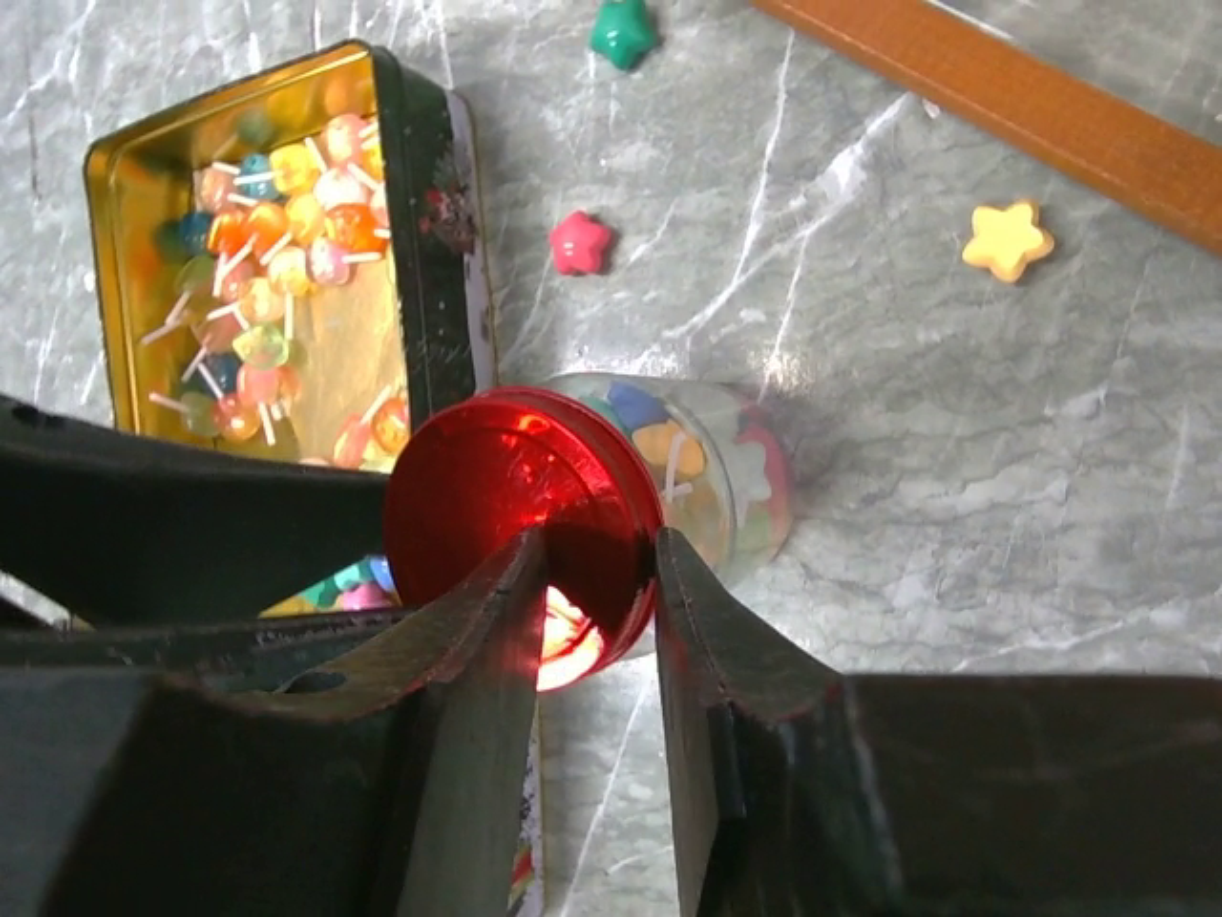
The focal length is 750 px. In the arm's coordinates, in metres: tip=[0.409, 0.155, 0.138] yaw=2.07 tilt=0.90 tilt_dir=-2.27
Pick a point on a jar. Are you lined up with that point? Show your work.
Jar: at (715, 495)
Spot straight below the gripper: (598, 547)
Error right in the image ≈ 0.005 m
Error up in the image ≈ 0.004 m
Image right, in the arm's axes = (cos(yaw), sin(yaw)) = (cos(2.07), sin(2.07)) = (-0.479, 0.878)
Image up, in the arm's axes = (-sin(yaw), cos(yaw)) = (-0.878, -0.479)
Move = error right × image right + error up × image up = 0.005 × (-0.479, 0.878) + 0.004 × (-0.878, -0.479) = (-0.006, 0.002) m
New position = tip + move = (0.409, 0.155) + (-0.006, 0.002) = (0.403, 0.157) m
Distance to move = √((-0.006)² + 0.002²) = 0.006 m
Lined up (within 0.02 m)? 0.006 < 0.02, so yes
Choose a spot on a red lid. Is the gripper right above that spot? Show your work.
Red lid: at (510, 459)
Spot straight below the gripper: (598, 547)
Error right in the image ≈ -0.017 m
Error up in the image ≈ 0.017 m
Image right, in the arm's axes = (cos(yaw), sin(yaw)) = (cos(2.07), sin(2.07)) = (-0.479, 0.878)
Image up, in the arm's axes = (-sin(yaw), cos(yaw)) = (-0.878, -0.479)
Move = error right × image right + error up × image up = -0.017 × (-0.479, 0.878) + 0.017 × (-0.878, -0.479) = (-0.007, -0.023) m
New position = tip + move = (0.409, 0.155) + (-0.007, -0.023) = (0.402, 0.132) m
Distance to move = √((-0.007)² + (-0.023)²) = 0.024 m
Lined up (within 0.02 m)? 0.024 ≥ 0.02, so no
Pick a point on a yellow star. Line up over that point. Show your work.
Yellow star: at (1007, 239)
Spot straight below the gripper: (598, 547)
Error right in the image ≈ 0.073 m
Error up in the image ≈ 0.076 m
Image right, in the arm's axes = (cos(yaw), sin(yaw)) = (cos(2.07), sin(2.07)) = (-0.479, 0.878)
Image up, in the arm's axes = (-sin(yaw), cos(yaw)) = (-0.878, -0.479)
Move = error right × image right + error up × image up = 0.073 × (-0.479, 0.878) + 0.076 × (-0.878, -0.479) = (-0.102, 0.028) m
New position = tip + move = (0.409, 0.155) + (-0.102, 0.028) = (0.307, 0.183) m
Distance to move = √((-0.102)² + 0.028²) = 0.106 m
Lined up already (within 0.02 m)? 0.106 ≥ 0.02, so no
